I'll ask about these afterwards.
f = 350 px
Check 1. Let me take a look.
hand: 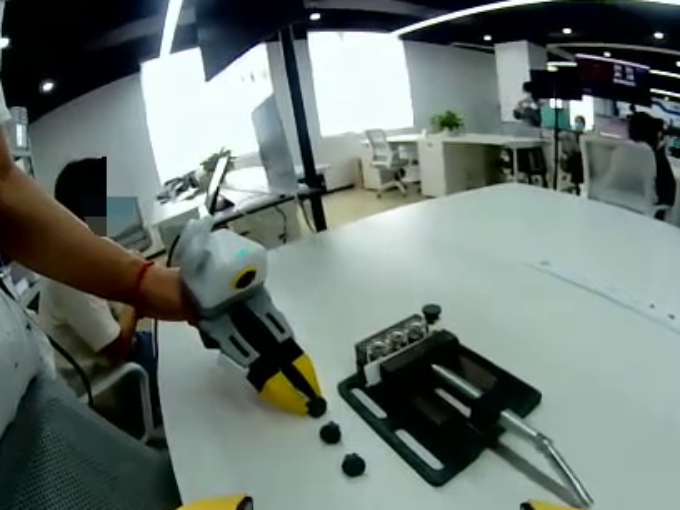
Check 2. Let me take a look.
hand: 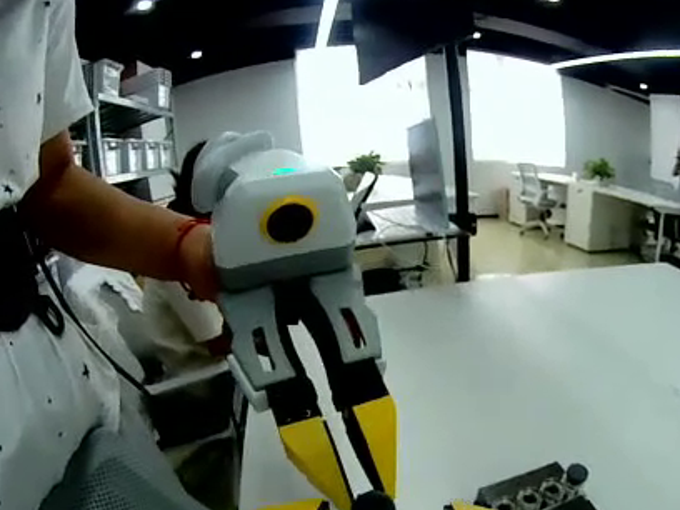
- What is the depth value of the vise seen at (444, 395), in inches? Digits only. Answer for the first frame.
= 10.9
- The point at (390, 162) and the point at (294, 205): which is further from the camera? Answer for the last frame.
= point at (390, 162)
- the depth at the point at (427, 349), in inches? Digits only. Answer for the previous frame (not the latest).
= 12.0
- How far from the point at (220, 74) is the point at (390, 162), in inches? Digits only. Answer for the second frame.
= 101.5
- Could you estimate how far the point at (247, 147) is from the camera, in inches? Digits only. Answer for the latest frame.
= 7.4
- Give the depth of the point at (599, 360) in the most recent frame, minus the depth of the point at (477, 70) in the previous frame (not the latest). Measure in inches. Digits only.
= -192.5
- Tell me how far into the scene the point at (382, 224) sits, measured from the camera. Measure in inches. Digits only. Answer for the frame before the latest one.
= 33.2
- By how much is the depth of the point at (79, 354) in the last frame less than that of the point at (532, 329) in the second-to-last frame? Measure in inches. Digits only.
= 6.4
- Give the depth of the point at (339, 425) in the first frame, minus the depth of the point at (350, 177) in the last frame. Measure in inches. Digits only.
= -112.1
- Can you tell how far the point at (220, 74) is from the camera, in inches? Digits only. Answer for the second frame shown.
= 162.2
